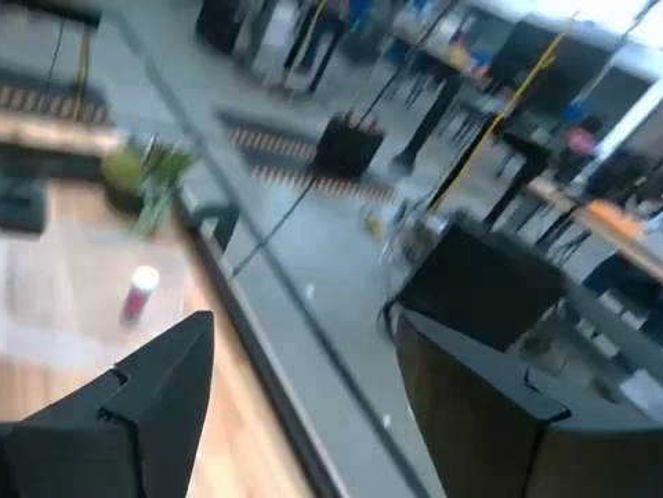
Relative to my fingertips, how far to the side is the white cap at <144, 281> in centimetres? Roughly is fine. Answer: 15 cm left
What distance along the pointing axis separates the jaws from the white cap at <144, 281> in centimetres? Roughly is fine. Answer: 36 cm
